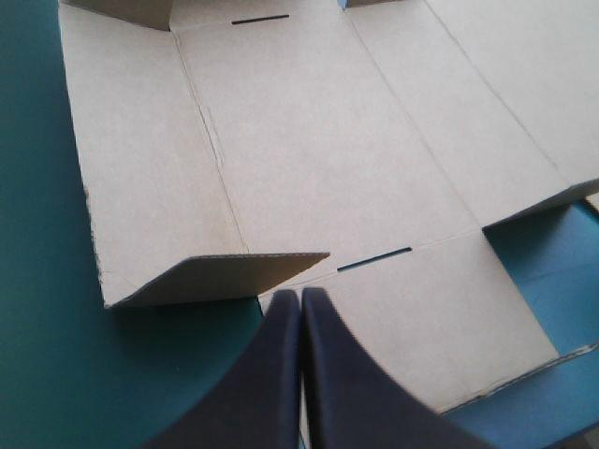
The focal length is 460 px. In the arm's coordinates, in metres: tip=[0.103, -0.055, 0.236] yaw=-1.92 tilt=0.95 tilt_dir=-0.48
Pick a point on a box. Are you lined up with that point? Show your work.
Box: at (318, 151)
Going straight down, the gripper lands at: (248, 424)
Gap right in the image: about 0.050 m
Gap up in the image: about 0.204 m
Image right, in the arm's axes = (cos(yaw), sin(yaw)) = (cos(-1.92), sin(-1.92)) = (-0.342, -0.940)
Image up, in the arm's axes = (-sin(yaw), cos(yaw)) = (0.940, -0.342)
Move = gap right * image right + gap up * image up = 0.050 * (-0.342, -0.940) + 0.204 * (0.940, -0.342) = (0.175, -0.117) m
Goal = tip + move = (0.103, -0.055) + (0.175, -0.117) = (0.278, -0.172) m
Length of the move = sqrt(0.175^2 + (-0.117)^2) = 0.211 m
Lined up (within 0.02 m)? 0.211 >= 0.02, so no
